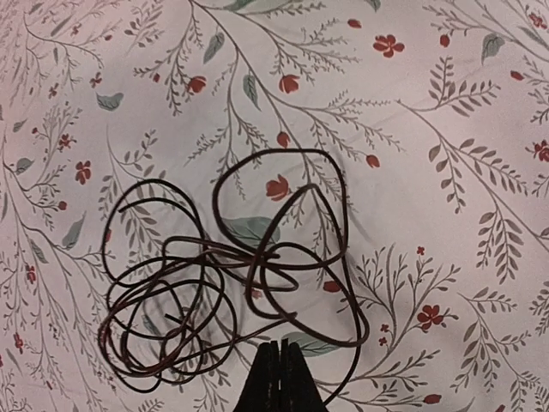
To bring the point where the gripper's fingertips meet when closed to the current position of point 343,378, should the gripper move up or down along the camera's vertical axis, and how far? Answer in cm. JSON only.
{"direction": "down", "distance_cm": 3.3}

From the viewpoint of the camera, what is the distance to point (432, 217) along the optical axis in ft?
0.408

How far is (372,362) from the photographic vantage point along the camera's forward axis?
0.398ft

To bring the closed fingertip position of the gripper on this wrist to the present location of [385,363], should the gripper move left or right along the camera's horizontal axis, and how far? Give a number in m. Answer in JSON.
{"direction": "right", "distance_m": 0.052}

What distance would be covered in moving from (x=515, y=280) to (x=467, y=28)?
0.147m

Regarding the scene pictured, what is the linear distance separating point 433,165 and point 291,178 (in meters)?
0.070

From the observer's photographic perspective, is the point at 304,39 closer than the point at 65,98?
Yes

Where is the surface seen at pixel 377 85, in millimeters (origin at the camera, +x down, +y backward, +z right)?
(-61, -136, 52)

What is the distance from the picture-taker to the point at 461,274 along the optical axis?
0.389 ft

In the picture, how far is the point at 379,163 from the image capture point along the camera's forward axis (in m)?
0.132

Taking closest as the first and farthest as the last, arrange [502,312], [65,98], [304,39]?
[502,312] → [304,39] → [65,98]

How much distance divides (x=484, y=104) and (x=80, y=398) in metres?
0.323

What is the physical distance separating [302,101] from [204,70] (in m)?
0.061

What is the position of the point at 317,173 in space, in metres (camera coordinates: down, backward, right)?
(-0.014, -0.136, 0.020)

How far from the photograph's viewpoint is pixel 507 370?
0.106 m

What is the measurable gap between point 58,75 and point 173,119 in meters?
0.140

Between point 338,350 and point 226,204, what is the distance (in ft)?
0.294

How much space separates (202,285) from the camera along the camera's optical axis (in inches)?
5.45

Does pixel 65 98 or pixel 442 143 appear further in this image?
pixel 65 98

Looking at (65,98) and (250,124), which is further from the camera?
(65,98)

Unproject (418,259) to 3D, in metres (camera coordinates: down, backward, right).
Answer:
(0.026, -0.124, 0.066)

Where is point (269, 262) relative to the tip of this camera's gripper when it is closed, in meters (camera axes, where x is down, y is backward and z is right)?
(-0.025, -0.041, -0.004)

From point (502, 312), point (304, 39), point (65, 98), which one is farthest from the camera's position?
point (65, 98)

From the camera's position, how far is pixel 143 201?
15.1 cm

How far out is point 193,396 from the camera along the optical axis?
0.440 ft

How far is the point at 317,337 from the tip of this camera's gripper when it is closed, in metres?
0.039

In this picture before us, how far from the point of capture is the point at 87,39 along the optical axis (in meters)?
0.180
